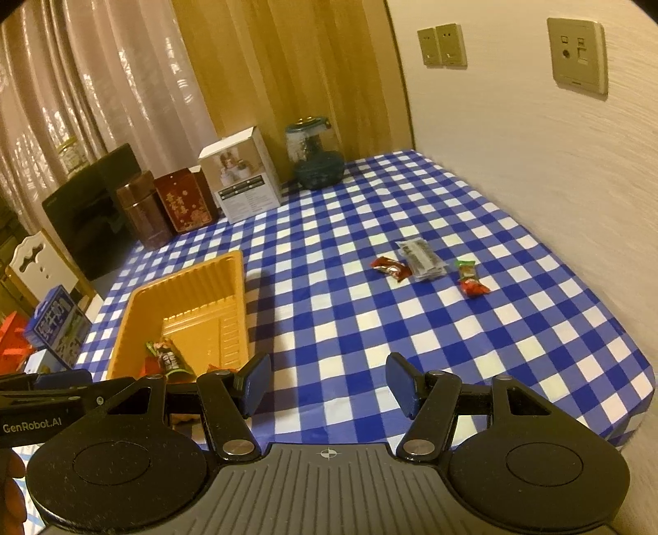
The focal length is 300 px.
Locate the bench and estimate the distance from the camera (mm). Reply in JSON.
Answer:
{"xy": [337, 313], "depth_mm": 398}

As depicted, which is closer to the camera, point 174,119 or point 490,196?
point 490,196

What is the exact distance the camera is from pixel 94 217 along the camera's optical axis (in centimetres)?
79.2

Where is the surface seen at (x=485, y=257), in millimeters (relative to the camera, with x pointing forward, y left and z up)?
(404, -230, 41)

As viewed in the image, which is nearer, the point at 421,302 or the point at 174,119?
the point at 421,302

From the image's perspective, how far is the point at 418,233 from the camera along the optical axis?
0.483 meters

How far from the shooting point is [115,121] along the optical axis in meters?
1.206

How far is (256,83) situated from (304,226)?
398mm

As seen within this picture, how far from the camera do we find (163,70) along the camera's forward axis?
3.683 feet

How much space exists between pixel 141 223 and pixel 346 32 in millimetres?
702

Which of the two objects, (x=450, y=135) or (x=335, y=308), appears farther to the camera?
(x=450, y=135)

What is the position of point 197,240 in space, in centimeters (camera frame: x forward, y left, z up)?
(68.4, 30.9, 10.7)

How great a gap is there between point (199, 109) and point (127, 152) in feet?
1.869

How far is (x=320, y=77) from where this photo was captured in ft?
2.086

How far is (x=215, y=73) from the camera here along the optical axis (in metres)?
0.580

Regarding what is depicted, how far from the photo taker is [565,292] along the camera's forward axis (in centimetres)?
31.2

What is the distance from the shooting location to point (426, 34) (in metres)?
0.450

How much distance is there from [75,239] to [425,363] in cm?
115.3
